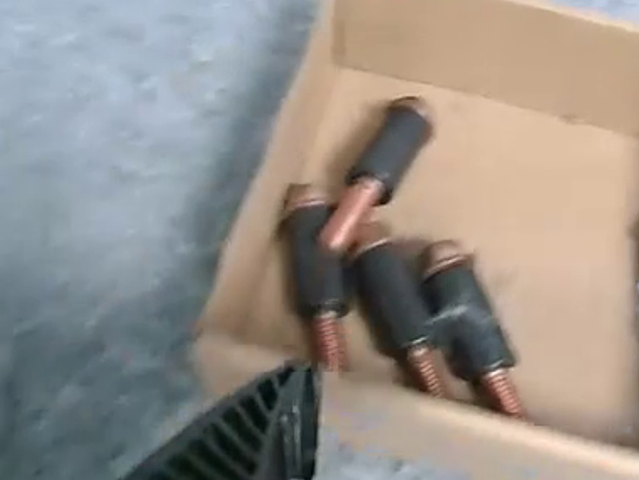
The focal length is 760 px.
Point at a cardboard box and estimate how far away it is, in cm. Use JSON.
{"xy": [589, 130], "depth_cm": 29.0}
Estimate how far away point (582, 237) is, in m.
0.267
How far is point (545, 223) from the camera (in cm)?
26.8
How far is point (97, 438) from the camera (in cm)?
21.8
